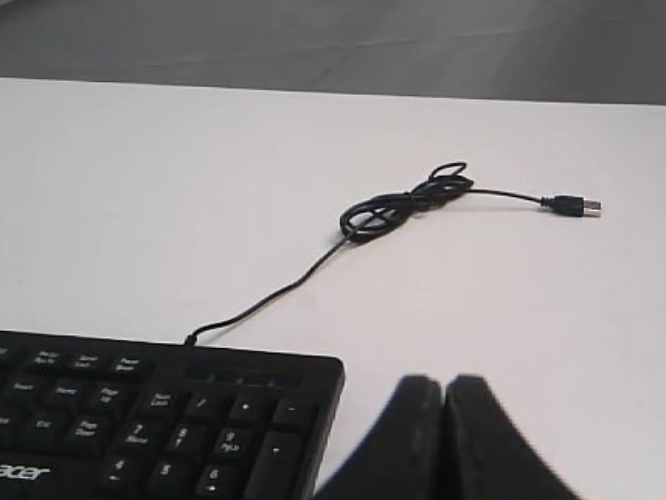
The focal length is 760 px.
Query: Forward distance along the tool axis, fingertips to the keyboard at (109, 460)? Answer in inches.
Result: 6.2
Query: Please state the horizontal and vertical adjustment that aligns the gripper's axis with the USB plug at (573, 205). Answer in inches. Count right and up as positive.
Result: 4.0, -3.1
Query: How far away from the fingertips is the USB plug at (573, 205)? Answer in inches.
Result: 16.7
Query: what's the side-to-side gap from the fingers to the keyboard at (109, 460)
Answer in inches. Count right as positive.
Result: -5.0
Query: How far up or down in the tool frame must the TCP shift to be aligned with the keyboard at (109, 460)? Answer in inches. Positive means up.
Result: -4.2
